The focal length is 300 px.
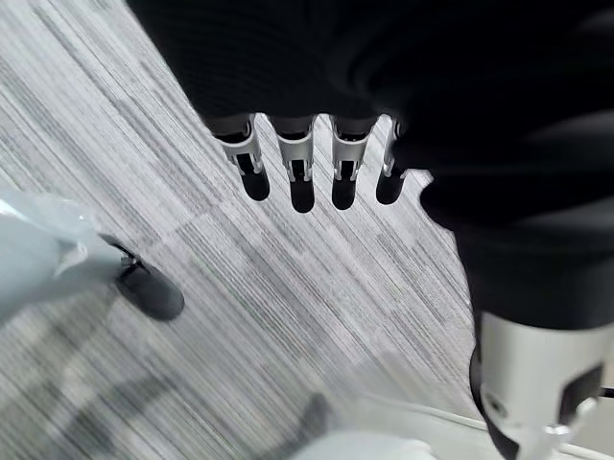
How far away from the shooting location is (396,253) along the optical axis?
27.31 inches

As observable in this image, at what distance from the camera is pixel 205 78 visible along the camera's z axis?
0.071m

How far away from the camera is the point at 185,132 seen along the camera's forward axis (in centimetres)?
57.8

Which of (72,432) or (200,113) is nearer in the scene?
(200,113)

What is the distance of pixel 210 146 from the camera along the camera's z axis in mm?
591

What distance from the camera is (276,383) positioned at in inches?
21.36

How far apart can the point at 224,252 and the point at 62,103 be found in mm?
374

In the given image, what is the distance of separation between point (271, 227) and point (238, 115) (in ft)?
1.662

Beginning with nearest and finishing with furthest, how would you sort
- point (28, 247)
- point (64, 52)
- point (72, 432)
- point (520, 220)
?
point (520, 220) < point (28, 247) < point (72, 432) < point (64, 52)

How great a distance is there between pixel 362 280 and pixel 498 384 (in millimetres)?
572

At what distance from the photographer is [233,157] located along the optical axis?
140 millimetres

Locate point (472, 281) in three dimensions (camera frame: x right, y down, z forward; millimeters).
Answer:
(37, 8, 71)

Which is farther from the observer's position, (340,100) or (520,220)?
(340,100)

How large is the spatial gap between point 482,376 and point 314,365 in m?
0.524

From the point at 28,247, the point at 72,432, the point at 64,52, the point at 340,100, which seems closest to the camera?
the point at 340,100

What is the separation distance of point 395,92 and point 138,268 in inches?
20.28

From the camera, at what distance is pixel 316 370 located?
1.874 feet

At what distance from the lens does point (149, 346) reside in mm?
490

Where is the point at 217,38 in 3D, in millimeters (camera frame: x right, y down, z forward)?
(-19, -42, 60)

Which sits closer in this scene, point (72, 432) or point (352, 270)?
point (72, 432)

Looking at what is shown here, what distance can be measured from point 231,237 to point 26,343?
34.0cm

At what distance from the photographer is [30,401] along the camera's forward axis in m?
0.433

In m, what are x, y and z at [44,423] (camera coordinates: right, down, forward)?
(-0.393, 0.257, 0.434)
